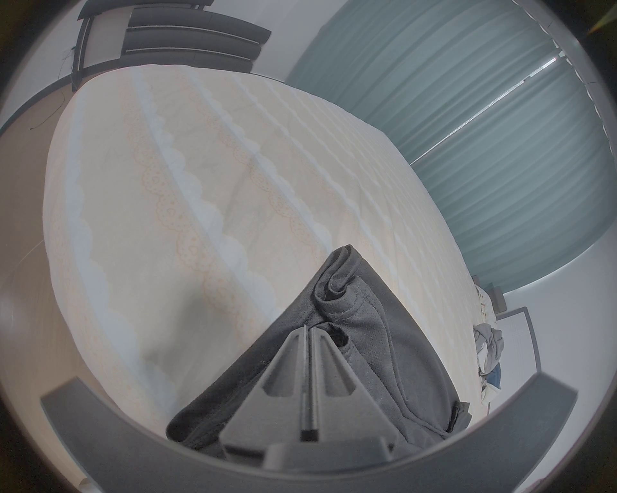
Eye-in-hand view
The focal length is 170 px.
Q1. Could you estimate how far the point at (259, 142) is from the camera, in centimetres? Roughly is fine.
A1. Close to 16 cm.

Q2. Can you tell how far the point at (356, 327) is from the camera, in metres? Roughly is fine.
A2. I'd say 0.11 m.

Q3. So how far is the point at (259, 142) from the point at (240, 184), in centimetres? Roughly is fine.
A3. ~7 cm

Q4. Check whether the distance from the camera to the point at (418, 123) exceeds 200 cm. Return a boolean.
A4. false

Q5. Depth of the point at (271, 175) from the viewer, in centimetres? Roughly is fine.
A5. 15 cm, roughly.

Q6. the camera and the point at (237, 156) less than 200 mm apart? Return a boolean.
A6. true

